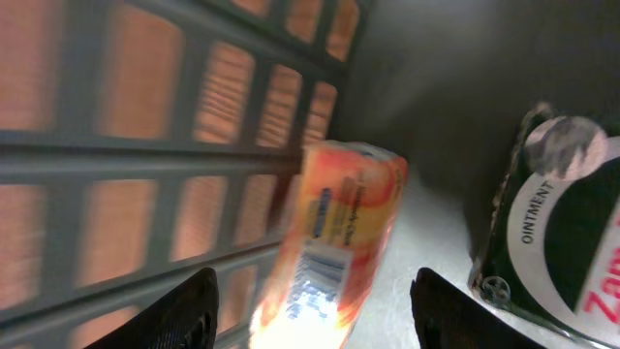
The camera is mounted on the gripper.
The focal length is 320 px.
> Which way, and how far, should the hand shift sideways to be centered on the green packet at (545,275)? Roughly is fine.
7 cm right
